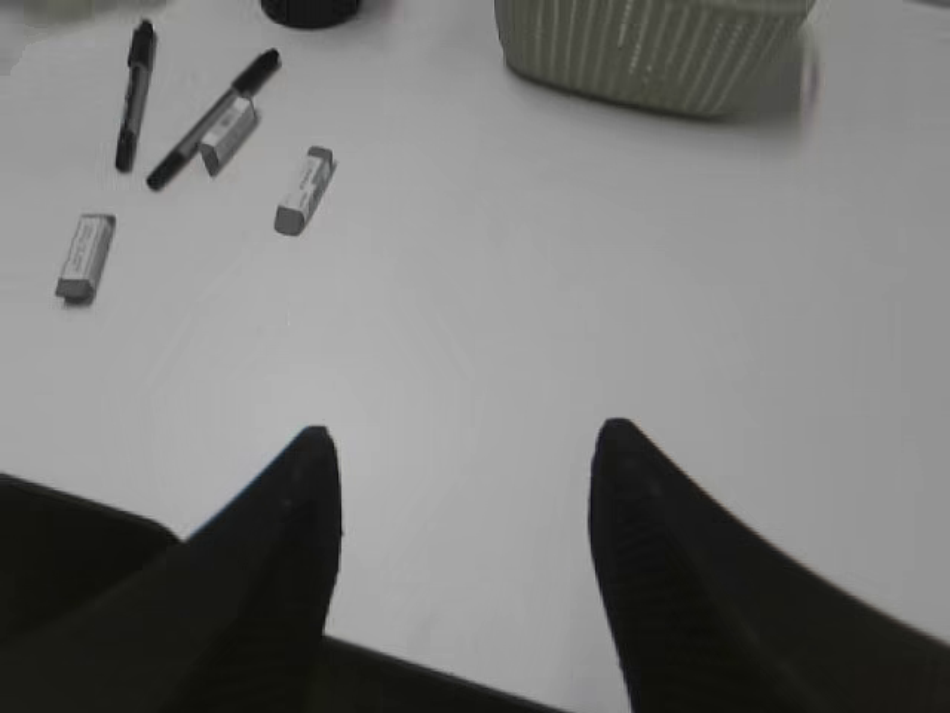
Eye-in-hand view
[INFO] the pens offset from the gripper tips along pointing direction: 0.38 m
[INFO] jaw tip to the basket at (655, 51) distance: 0.39 m
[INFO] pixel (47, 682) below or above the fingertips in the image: below
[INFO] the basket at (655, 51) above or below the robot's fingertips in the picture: above
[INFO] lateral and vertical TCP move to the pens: left: 0.20 m / up: 0.02 m
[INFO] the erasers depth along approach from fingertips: 0.31 m
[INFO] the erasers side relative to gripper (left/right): left
